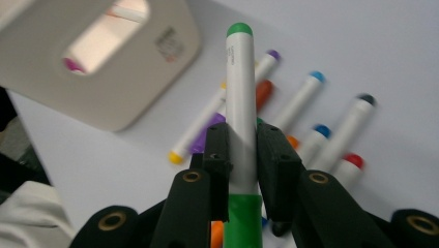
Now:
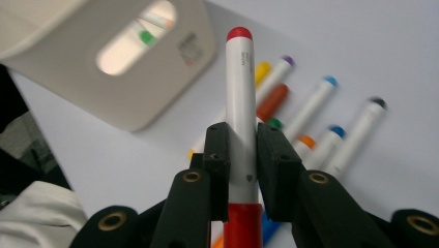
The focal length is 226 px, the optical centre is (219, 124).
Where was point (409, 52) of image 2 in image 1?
[402, 44]
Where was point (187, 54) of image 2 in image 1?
[167, 50]
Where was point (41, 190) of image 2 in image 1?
[33, 190]
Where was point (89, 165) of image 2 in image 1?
[72, 167]
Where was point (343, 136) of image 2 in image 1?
[328, 136]
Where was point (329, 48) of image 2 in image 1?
[318, 41]
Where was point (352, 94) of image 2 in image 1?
[340, 90]
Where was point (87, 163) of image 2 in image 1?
[70, 165]
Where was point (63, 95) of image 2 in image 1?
[32, 97]
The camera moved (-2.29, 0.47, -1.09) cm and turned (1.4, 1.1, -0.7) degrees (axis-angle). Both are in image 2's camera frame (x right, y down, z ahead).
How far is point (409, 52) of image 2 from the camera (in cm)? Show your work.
Same point in image 1: (402, 44)
Lens distortion: small
Corrected for the turn = (402, 44) rotated by (-1.4, -1.1, 0.7) degrees = (394, 53)
Parallax in x = 394 − 409 = -15 px
Pixels from centre = 394 − 219 = 175 px
Depth = (focal length × move right − pixels from centre × move ahead) ÷ parallax = (226 × (-2.29) − 175 × (-1.09)) ÷ (-15) = (-517.54 − (-190.75)) ÷ (-15) = -326.79 ÷ (-15) = 21.8 cm
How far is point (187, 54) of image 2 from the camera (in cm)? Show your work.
Same point in image 1: (167, 50)
Lens distortion: small
Corrected for the turn = (167, 50) rotated by (-1.4, -1.1, 0.7) degrees = (164, 55)
Parallax in x = 164 − 187 = -23 px
Pixels from centre = 164 − 219 = -55 px
Depth = (focal length × move right − pixels from centre × move ahead) ÷ parallax = (226 × (-2.29) − (-55) × (-1.09)) ÷ (-23) = (-517.54 − 59.95) ÷ (-23) = -577.49 ÷ (-23) = 25.1 cm
